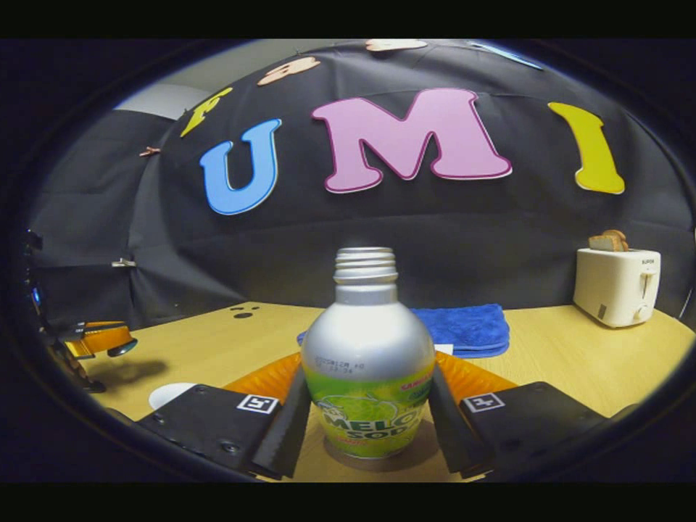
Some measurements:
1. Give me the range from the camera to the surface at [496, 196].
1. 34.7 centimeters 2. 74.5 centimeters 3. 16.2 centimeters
1
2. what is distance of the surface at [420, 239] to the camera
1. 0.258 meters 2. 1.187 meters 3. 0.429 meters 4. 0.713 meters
3
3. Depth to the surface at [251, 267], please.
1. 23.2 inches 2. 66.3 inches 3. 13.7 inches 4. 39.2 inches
1
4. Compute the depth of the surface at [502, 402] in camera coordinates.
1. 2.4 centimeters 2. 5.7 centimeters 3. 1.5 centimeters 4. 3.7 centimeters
2
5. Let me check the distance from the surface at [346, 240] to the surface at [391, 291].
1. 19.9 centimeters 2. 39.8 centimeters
2
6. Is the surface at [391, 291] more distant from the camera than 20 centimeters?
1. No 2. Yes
1
